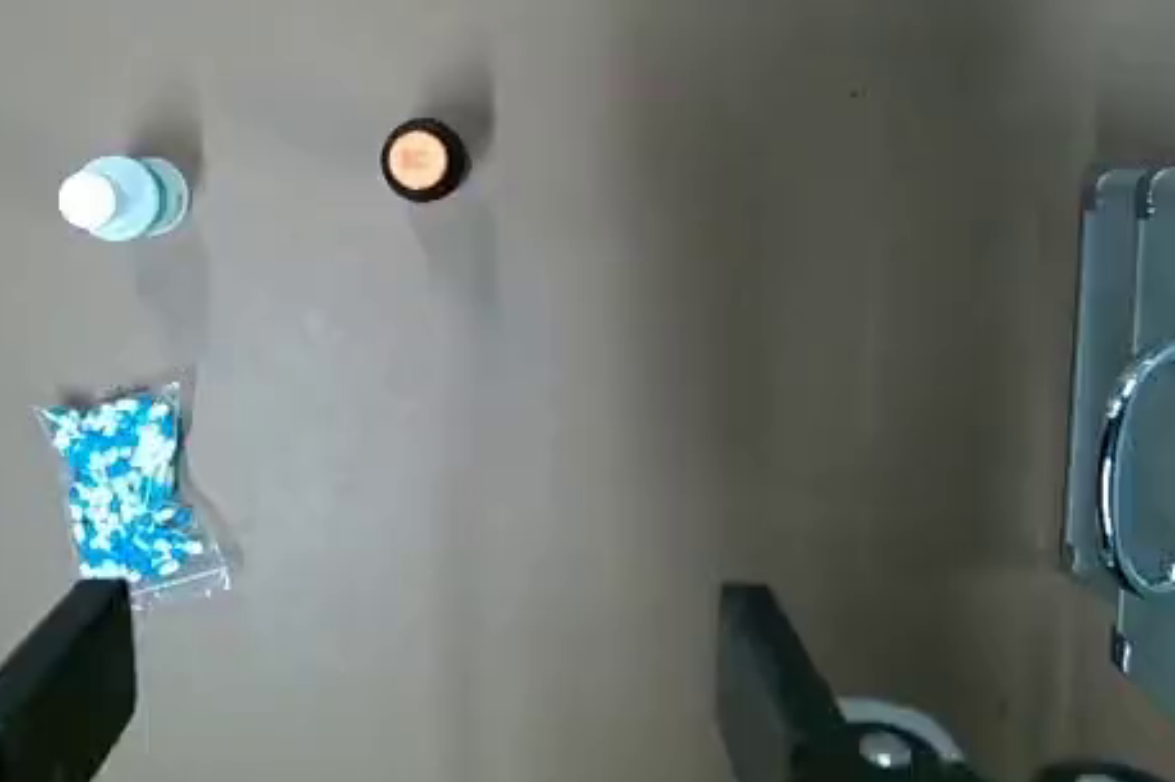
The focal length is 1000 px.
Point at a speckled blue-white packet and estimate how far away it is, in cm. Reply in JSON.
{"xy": [139, 529], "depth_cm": 61.9}
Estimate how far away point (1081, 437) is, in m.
0.592
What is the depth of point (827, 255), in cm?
59.9
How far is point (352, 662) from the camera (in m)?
0.631
